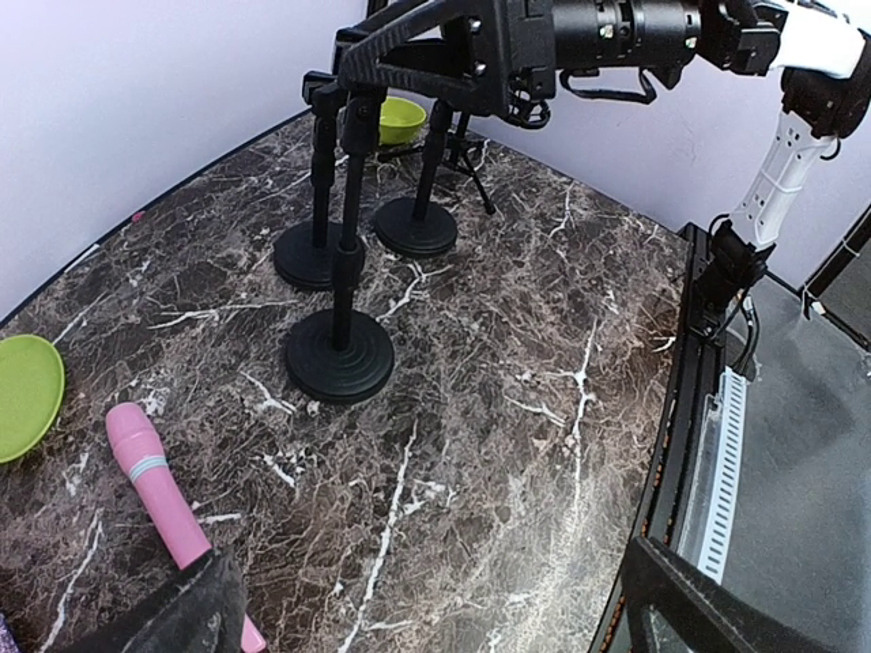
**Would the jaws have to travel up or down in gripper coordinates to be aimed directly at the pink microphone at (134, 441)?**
Move down.

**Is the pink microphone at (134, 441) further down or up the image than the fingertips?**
In the image, the pink microphone at (134, 441) appears further up.

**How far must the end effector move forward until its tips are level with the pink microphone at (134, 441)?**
It's 19.8 cm.

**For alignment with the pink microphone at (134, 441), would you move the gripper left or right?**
Left, no doubt.

